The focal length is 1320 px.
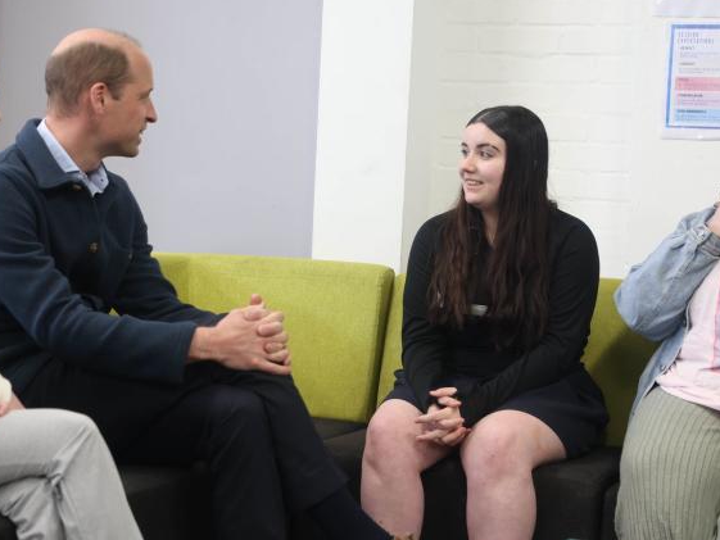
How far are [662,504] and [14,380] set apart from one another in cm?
121

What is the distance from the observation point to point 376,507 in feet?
8.57

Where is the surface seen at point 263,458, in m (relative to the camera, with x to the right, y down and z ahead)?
(-0.17, 0.33, 2.32)

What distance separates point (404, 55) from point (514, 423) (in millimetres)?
1353

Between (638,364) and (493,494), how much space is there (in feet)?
2.05

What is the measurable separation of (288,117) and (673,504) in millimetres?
1924

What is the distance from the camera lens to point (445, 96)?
3.82 meters

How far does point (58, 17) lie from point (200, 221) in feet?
2.73

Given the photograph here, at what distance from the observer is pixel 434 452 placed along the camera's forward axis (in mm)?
2674

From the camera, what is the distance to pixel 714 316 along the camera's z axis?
8.69ft

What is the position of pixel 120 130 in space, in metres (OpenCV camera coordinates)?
(-0.47, -0.27, 2.57)

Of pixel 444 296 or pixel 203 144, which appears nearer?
pixel 444 296

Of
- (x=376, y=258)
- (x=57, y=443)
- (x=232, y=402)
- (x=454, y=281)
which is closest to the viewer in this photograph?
(x=57, y=443)

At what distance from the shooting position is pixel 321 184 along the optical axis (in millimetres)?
3718

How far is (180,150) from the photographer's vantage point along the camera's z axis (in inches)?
161

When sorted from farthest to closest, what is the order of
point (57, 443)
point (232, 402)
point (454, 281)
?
point (454, 281), point (232, 402), point (57, 443)

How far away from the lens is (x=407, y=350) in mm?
2867

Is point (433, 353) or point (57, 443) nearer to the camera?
point (57, 443)

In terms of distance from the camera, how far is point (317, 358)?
3220mm

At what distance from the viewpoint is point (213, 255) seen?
11.3 feet

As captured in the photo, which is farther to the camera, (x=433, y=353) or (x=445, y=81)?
(x=445, y=81)

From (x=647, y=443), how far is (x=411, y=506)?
1.55ft

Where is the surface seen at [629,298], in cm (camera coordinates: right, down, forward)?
(56, 6, 274)
